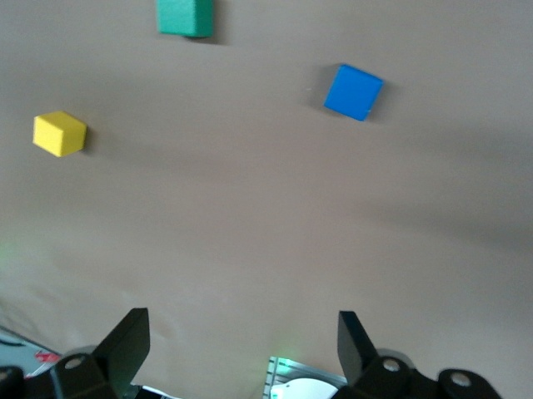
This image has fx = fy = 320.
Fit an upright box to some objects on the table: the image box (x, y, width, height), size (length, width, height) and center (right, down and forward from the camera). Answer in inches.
1. yellow cube: [32, 111, 55, 46], [2.4, 2.1, 2.0], [-13.0, -4.3, 20.4] in

